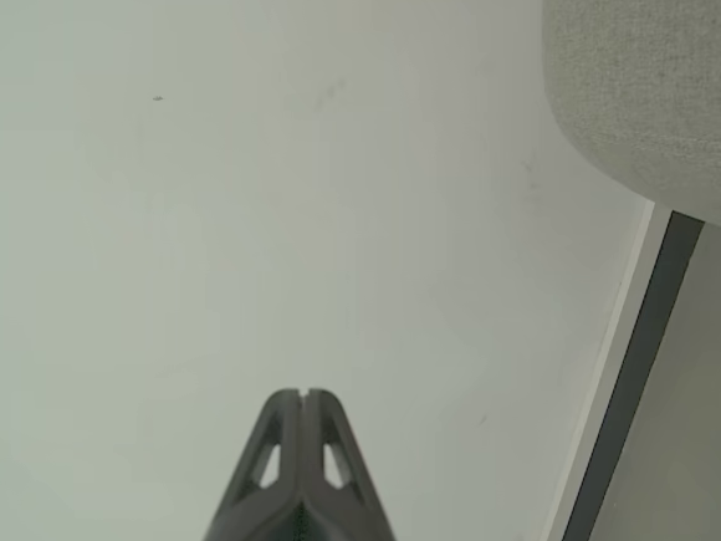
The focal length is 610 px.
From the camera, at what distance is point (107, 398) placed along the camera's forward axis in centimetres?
66.5

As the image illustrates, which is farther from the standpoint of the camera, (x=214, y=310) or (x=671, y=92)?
(x=214, y=310)

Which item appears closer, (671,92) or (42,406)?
(671,92)

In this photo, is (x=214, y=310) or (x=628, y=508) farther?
(x=628, y=508)

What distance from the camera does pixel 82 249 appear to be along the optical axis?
62.1 centimetres

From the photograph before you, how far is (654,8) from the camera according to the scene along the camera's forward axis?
0.887 feet

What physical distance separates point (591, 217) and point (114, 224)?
505mm

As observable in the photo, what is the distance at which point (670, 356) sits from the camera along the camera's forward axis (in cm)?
74.5

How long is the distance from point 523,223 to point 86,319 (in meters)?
0.485

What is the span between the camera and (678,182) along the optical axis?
303 mm

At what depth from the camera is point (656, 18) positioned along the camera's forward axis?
271 mm

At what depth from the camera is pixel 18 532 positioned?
2.267ft

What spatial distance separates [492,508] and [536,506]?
0.059m

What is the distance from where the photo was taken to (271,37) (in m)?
0.599

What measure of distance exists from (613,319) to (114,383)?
0.581 m

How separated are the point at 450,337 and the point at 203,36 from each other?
0.400 m

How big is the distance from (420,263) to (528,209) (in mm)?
126

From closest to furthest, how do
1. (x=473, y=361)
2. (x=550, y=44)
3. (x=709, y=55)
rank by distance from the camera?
(x=709, y=55) < (x=550, y=44) < (x=473, y=361)

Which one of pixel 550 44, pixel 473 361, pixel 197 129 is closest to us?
pixel 550 44

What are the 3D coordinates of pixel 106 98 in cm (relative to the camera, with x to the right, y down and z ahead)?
(-24.4, -16.3, 59.0)

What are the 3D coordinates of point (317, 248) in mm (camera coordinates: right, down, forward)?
(-48, -23, 655)

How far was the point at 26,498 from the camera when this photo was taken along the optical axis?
0.682 metres

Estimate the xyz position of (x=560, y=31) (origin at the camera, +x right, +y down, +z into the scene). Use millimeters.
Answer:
(107, -128, 361)
